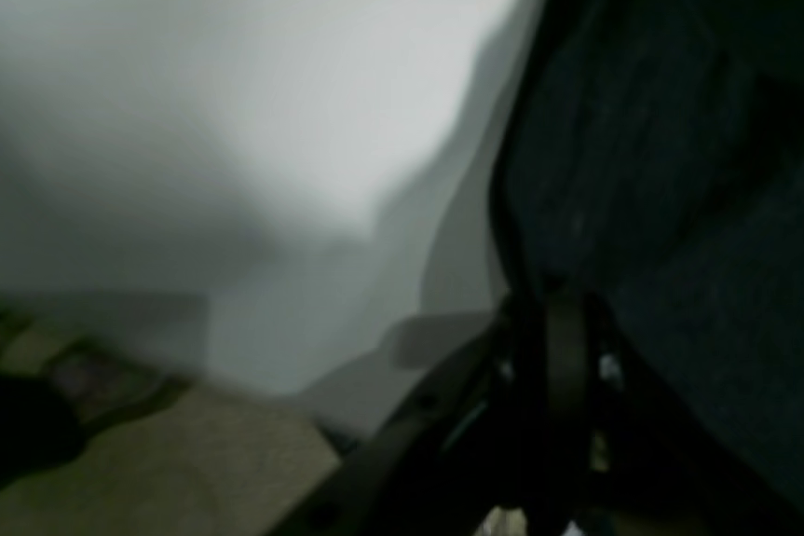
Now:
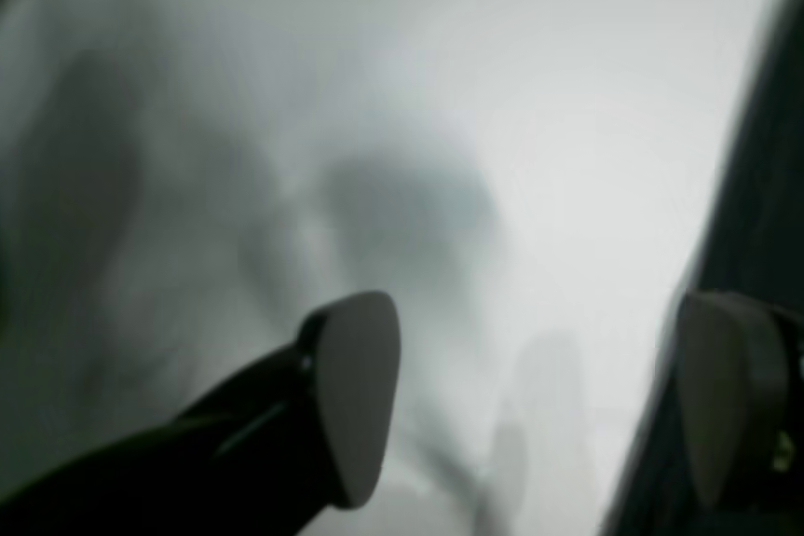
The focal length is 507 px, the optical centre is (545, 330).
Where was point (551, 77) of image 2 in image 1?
out of view
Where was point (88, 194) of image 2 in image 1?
out of view
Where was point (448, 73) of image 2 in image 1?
out of view
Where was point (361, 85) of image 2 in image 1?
out of view
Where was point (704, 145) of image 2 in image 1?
out of view
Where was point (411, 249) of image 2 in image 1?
out of view
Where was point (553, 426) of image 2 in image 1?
out of view
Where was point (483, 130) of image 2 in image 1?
out of view
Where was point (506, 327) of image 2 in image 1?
out of view
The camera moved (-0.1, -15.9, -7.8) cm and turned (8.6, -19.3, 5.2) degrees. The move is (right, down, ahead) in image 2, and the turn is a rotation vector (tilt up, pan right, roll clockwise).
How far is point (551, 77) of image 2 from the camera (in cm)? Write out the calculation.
Match in image 1: out of view, so can't triangulate
Depth ≈ 19.6 cm
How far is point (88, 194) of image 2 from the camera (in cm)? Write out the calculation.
Match in image 1: out of view, so can't triangulate
Depth ≈ 21.2 cm
